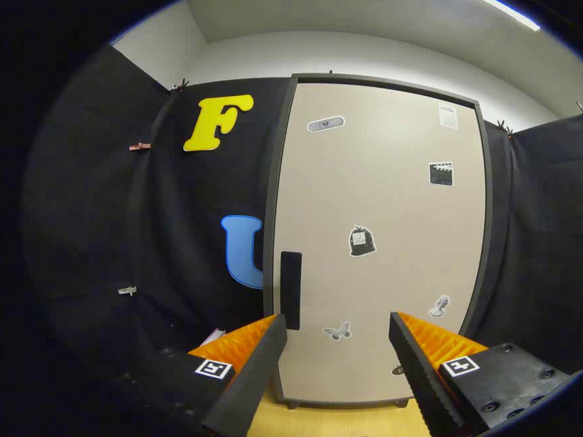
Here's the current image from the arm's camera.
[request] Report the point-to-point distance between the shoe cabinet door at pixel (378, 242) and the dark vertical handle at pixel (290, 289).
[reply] 6.6 inches
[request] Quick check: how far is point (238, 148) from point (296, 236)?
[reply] 22.6 inches
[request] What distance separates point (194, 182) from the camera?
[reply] 30.2 inches
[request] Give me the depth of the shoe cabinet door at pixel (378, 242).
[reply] 12.1 inches
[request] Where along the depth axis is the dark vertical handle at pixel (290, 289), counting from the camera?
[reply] 13.4 inches
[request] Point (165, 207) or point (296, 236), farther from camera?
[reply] point (165, 207)
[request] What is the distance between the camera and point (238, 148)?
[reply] 29.9 inches
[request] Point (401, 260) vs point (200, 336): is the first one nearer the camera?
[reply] yes
